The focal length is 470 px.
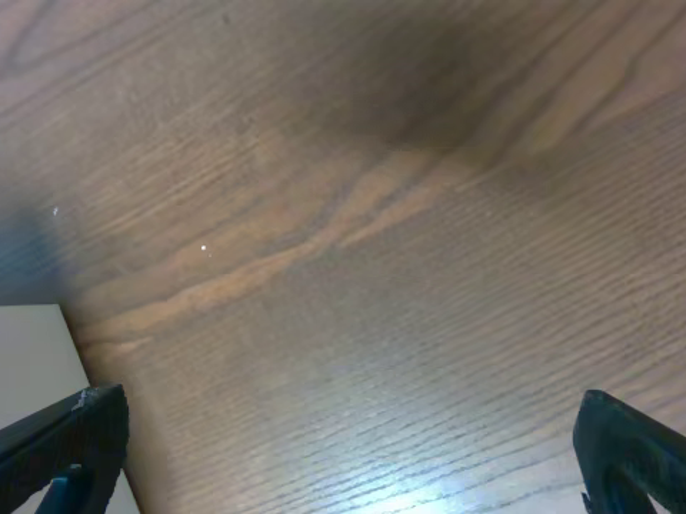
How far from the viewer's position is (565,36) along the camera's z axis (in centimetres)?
25.5

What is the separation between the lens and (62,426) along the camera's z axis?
0.075 meters

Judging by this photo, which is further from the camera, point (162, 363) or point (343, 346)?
point (162, 363)

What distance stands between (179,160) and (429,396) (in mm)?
219

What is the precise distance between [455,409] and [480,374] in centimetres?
2.4

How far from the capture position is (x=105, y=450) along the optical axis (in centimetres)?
8.8

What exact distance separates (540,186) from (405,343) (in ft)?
0.378

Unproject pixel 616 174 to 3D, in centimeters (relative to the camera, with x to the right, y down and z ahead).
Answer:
(14.6, -4.4, 24.4)

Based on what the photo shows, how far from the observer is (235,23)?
12.10 inches

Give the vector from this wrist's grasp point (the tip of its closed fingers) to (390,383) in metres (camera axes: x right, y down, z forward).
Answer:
(0.027, 0.038, 0.171)

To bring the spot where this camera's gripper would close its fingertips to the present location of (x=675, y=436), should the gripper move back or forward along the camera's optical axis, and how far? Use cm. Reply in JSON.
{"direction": "back", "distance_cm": 2.3}

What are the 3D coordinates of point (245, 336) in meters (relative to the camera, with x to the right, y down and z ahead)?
(-0.061, 0.049, 0.290)

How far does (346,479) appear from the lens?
0.269m

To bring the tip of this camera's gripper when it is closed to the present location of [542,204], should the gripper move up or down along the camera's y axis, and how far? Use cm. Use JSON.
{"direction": "up", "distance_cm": 6.3}

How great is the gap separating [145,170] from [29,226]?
104 millimetres

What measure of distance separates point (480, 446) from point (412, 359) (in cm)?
5.9

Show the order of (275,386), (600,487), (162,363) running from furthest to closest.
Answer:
1. (162,363)
2. (275,386)
3. (600,487)

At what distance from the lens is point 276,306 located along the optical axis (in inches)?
11.28

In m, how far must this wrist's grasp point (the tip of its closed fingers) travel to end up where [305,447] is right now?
0.199

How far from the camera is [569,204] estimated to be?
249mm

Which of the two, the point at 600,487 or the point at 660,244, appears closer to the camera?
the point at 600,487

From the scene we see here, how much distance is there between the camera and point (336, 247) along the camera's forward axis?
279 mm

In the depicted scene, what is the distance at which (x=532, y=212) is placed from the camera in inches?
9.96

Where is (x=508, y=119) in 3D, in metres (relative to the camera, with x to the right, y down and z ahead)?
(0.093, -0.078, 0.259)

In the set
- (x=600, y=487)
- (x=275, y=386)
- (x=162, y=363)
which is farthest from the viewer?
(x=162, y=363)

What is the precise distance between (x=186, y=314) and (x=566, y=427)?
0.233 metres
